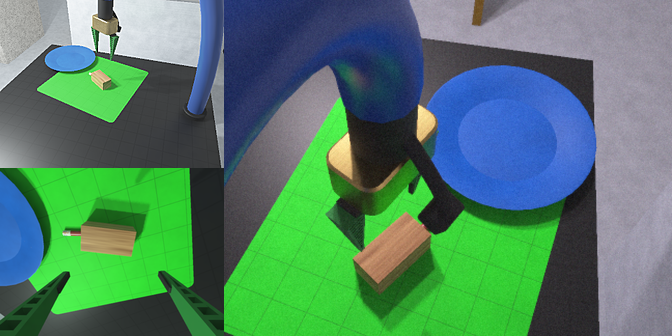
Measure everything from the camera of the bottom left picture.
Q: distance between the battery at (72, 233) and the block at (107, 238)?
7.9 cm.
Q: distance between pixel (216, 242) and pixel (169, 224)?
11.0 cm.
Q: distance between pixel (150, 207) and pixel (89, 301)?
27.5 cm.
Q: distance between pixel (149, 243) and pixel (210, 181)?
14.2 cm.
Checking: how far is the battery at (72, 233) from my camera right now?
23.3 cm.
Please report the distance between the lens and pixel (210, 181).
20.0 cm.
